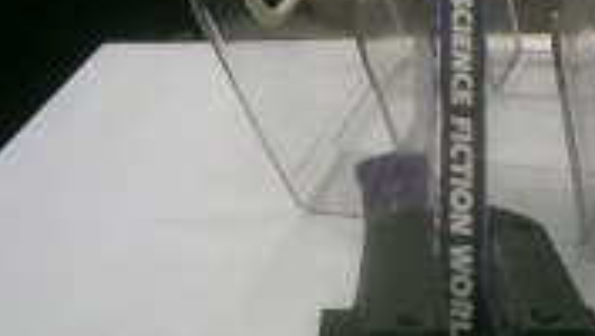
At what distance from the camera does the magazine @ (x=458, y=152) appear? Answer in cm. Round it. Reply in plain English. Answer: 9 centimetres.
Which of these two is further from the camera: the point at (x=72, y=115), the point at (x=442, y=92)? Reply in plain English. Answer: The more distant is the point at (x=72, y=115).
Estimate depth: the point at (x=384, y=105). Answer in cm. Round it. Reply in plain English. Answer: 31 centimetres, roughly.
